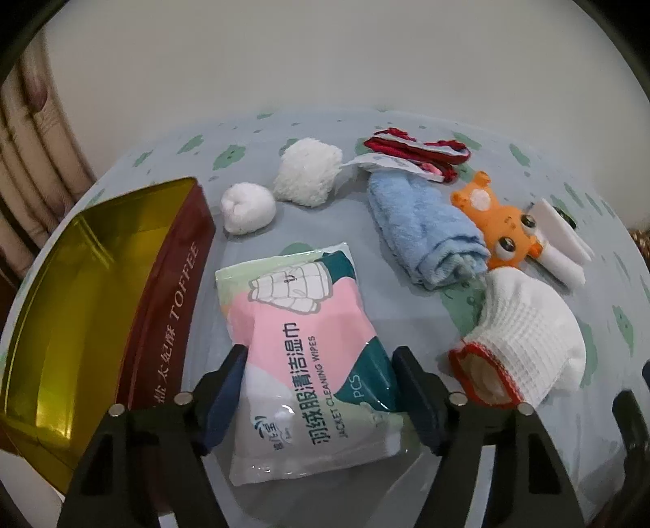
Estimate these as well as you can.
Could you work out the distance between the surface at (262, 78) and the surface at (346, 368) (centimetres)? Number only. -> 46.3
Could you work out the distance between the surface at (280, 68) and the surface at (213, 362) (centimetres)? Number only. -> 44.5
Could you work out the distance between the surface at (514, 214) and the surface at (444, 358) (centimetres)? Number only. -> 11.6
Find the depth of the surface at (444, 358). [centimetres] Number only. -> 12.4
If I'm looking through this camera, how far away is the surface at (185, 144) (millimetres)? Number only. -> 346
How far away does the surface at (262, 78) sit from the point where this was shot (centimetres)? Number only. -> 32.2
